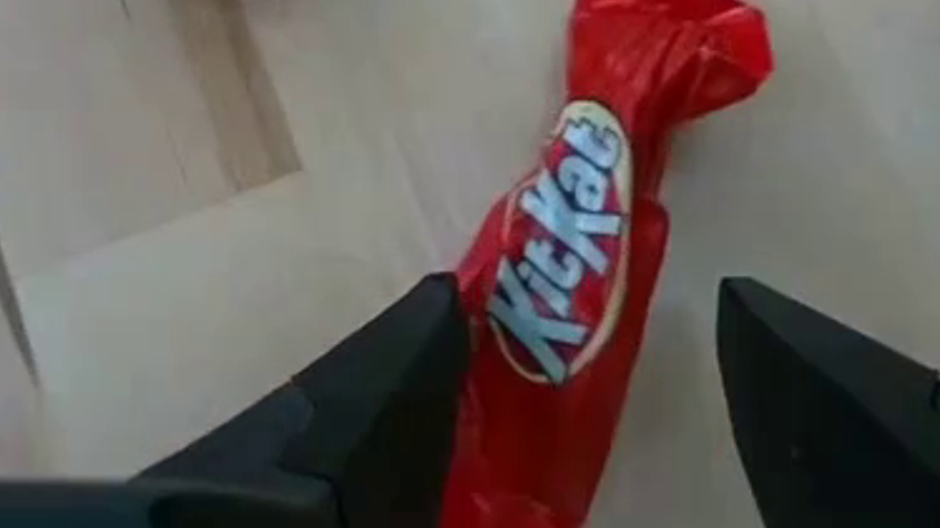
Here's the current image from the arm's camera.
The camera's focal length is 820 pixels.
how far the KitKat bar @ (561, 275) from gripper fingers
The fingertips are 14 mm from the KitKat bar @ (561, 275).

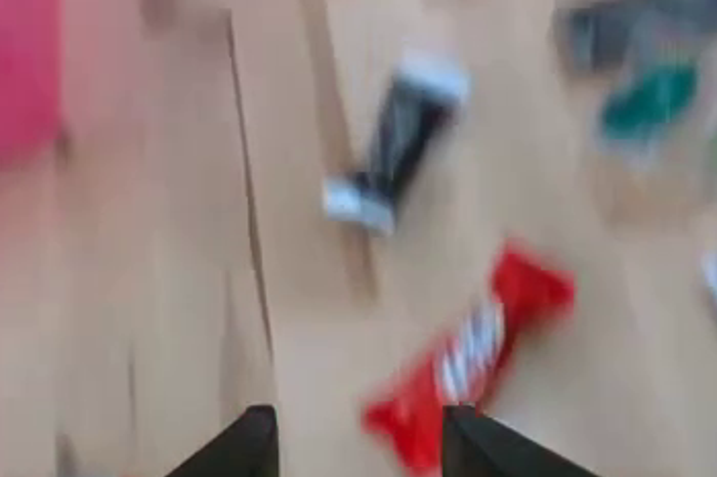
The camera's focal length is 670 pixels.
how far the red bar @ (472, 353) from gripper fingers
The fingertips are 119 mm from the red bar @ (472, 353).

